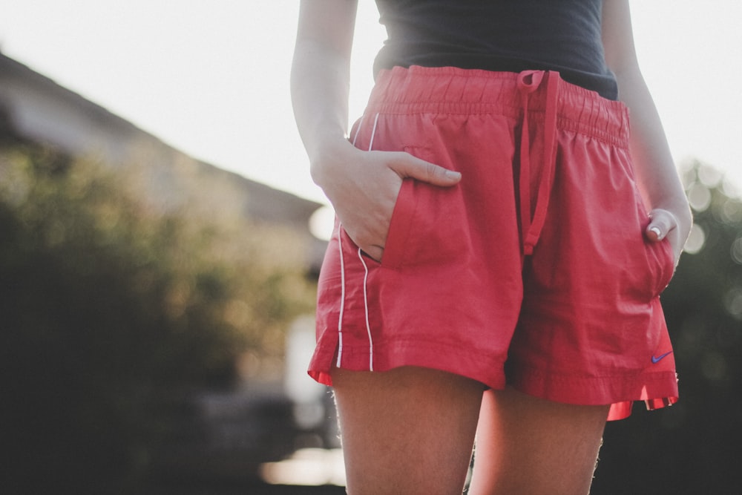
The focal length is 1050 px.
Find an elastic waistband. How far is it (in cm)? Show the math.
Pixel: (496, 99)
Endpoints: (375, 84), (627, 117)
Size in the image = sqrt((627 - 375)^2 + (117 - 84)^2) = 254 px
Physical size: about 29.9 cm
Distance from the camera = focal length * physical size / size in the image = 1050 * 29.9 / 254 = 123.6 cm
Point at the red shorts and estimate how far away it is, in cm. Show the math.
Pixel: (505, 245)
Endpoints: (372, 93), (648, 405)
Size in the image = sqrt((648 - 372)^2 + (405 - 93)^2) = 417 px
Physical size: about 47.5 cm
Distance from the camera = focal length * physical size / size in the image = 1050 * 47.5 / 417 = 119.6 cm
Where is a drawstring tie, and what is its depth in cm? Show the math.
Pixel: (547, 158)
Endpoints: (531, 253), (542, 70)
Size in the image = sqrt((542 - 531)^2 + (253 - 70)^2) = 183 px
Physical size: about 20.9 cm
Distance from the camera = focal length * physical size / size in the image = 1050 * 20.9 / 183 = 119.9 cm
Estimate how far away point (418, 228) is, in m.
1.14
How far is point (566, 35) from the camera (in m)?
1.27
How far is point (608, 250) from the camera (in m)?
1.20
